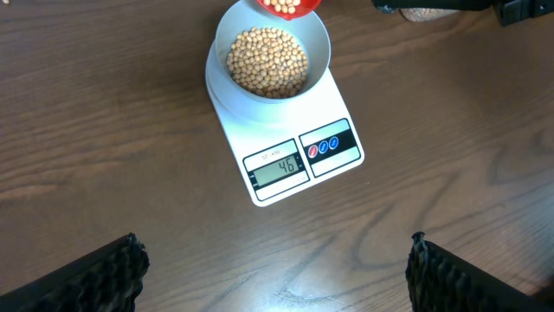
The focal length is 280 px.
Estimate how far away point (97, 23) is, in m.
0.35
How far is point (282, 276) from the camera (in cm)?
33.5
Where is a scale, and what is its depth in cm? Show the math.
Pixel: (293, 139)
Opposite edges: (224, 130), (336, 86)
Span in the image = √((336 − 224)² + (130 − 86)²) = 120 px
Real span ≈ 15.1 cm
Distance = focal length × real span ÷ span in the image = 280 × 15.1 ÷ 120 = 35.2 cm
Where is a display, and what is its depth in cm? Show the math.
Pixel: (283, 167)
Opposite edges: (256, 179), (295, 162)
Span in the image = √((295 − 256)² + (179 − 162)²) = 43 px
Real span ≈ 5.1 cm
Distance = focal length × real span ÷ span in the image = 280 × 5.1 ÷ 43 = 33.2 cm
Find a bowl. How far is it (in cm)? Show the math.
Pixel: (245, 16)
Opposite edges: (215, 42), (328, 65)
Span in the image = √((328 − 215)² + (65 − 42)²) = 115 px
Real span ≈ 11.8 cm
Distance = focal length × real span ÷ span in the image = 280 × 11.8 ÷ 115 = 28.7 cm
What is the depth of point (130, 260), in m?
0.09
